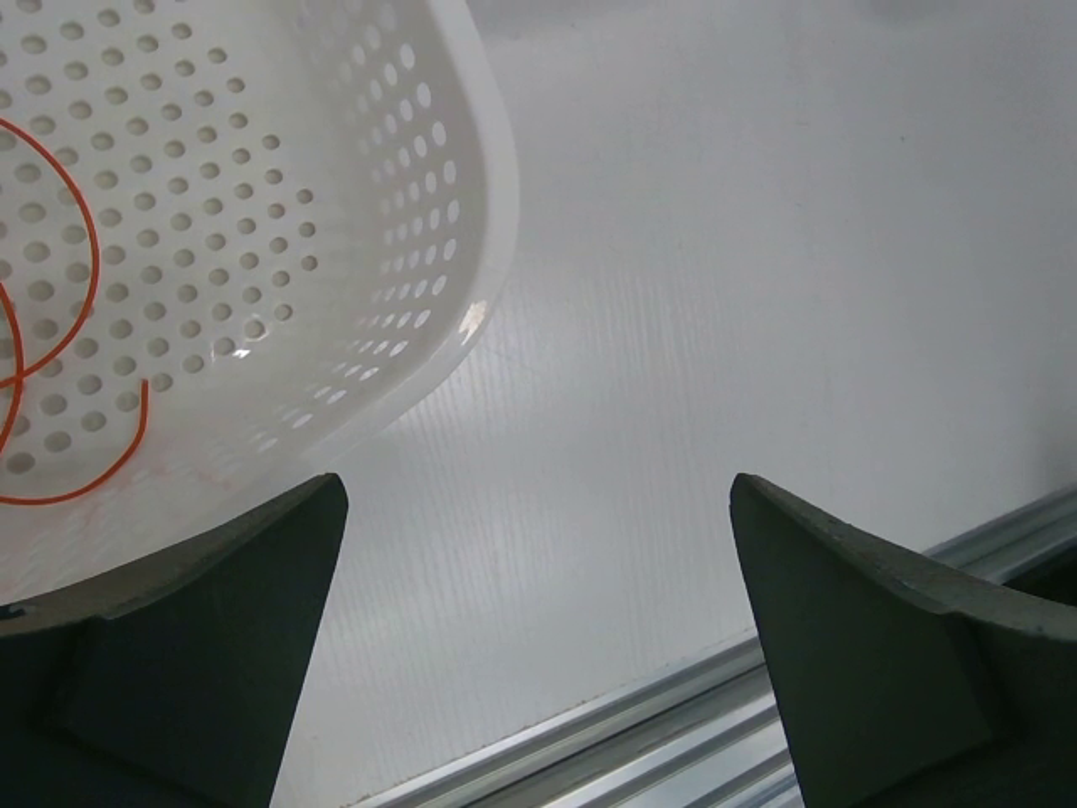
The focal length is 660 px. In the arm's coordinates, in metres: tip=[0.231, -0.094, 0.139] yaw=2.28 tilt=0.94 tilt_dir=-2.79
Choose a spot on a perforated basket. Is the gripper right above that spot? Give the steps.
Perforated basket: at (293, 167)
Spot straight below the gripper: (398, 447)
Error right in the image ≈ -0.039 m
Error up in the image ≈ 0.105 m
Image right, in the arm's axes = (cos(yaw), sin(yaw)) = (cos(2.28), sin(2.28)) = (-0.651, 0.759)
Image up, in the arm's axes = (-sin(yaw), cos(yaw)) = (-0.759, -0.651)
Move = error right × image right + error up × image up = -0.039 × (-0.651, 0.759) + 0.105 × (-0.759, -0.651) = (-0.054, -0.098) m
Target = tip + move = (0.231, -0.094) + (-0.054, -0.098) = (0.177, -0.192) m
Distance to move = √((-0.054)² + (-0.098)²) = 0.112 m
Lined up (within 0.02 m)? 0.112 ≥ 0.02, so no
